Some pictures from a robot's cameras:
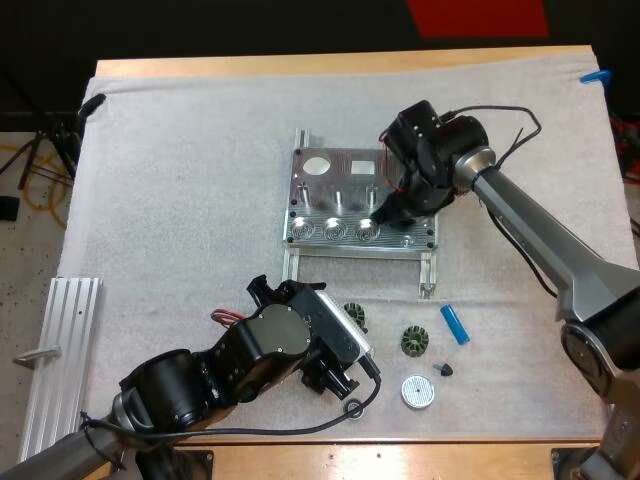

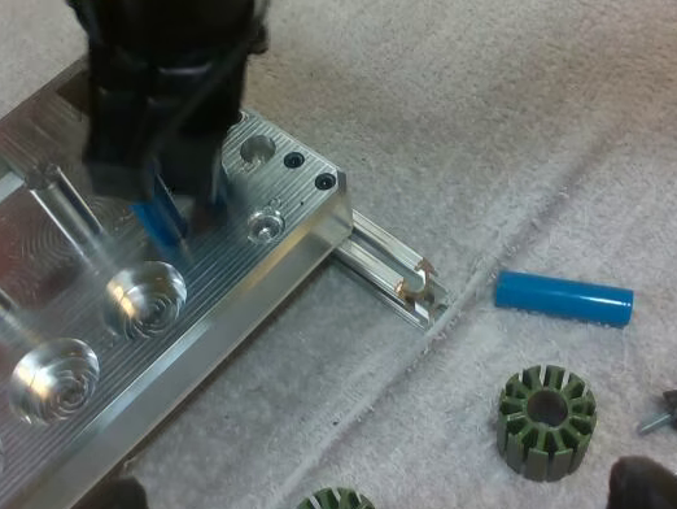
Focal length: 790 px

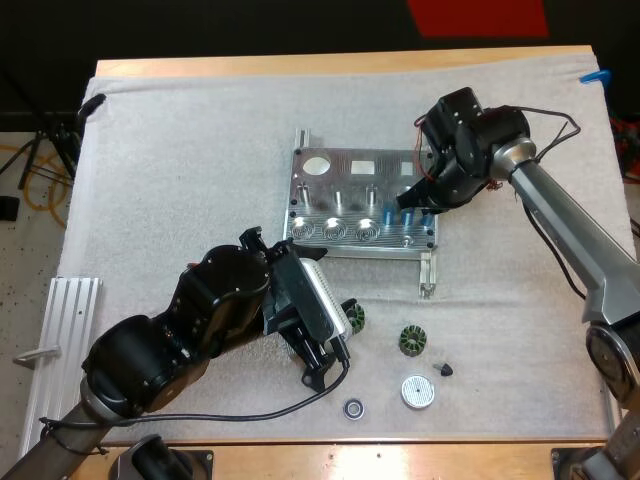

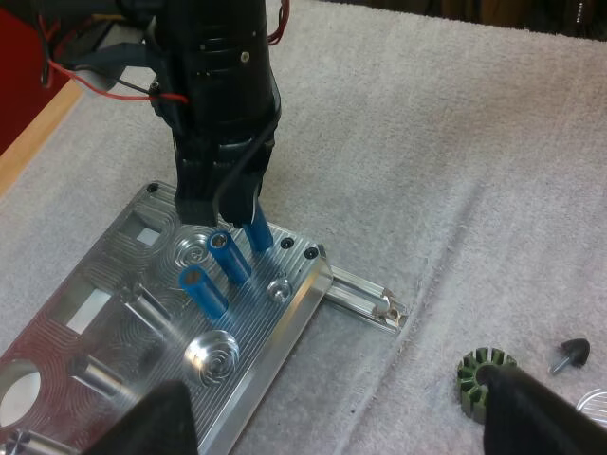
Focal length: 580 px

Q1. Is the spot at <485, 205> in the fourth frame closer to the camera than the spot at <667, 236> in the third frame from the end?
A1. no

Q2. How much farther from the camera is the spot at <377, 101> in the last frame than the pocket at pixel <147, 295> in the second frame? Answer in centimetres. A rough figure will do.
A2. 21 centimetres

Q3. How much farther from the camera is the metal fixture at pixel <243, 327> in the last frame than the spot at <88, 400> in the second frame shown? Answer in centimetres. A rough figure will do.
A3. 6 centimetres

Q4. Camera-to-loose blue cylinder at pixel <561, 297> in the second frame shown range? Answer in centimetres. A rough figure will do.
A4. 39 centimetres

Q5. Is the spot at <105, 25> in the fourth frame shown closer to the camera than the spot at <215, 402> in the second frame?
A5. yes

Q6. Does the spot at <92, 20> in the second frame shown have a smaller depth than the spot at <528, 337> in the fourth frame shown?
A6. yes

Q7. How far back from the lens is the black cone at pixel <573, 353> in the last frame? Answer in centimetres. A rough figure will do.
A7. 40 centimetres

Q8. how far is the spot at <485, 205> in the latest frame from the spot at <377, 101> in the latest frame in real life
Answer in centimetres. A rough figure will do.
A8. 16 centimetres

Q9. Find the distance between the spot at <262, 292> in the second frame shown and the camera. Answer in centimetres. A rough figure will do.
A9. 38 centimetres

